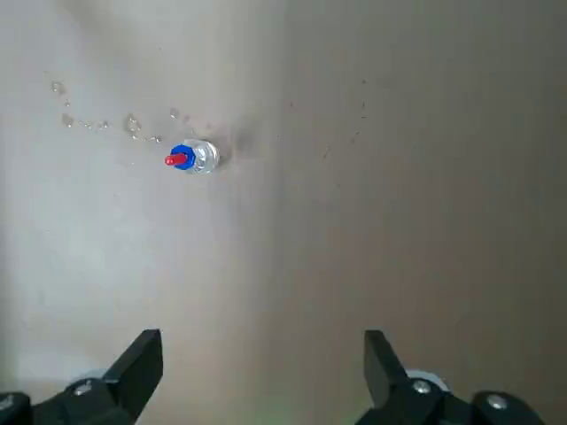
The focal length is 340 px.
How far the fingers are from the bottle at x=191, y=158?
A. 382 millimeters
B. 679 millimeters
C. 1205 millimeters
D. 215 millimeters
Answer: A.
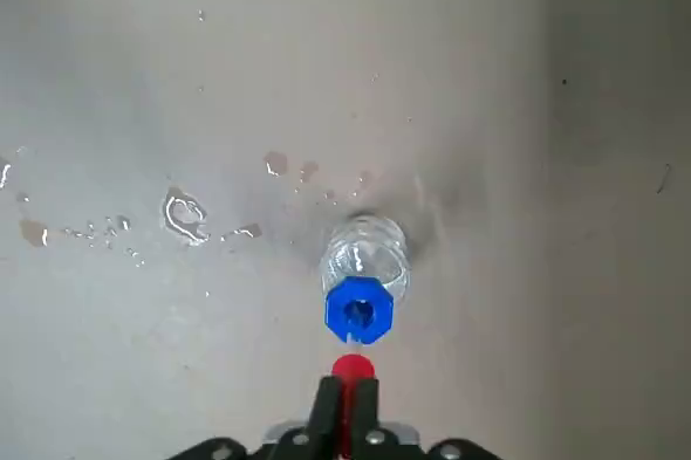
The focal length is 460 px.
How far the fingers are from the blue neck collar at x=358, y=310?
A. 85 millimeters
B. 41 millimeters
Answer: A.
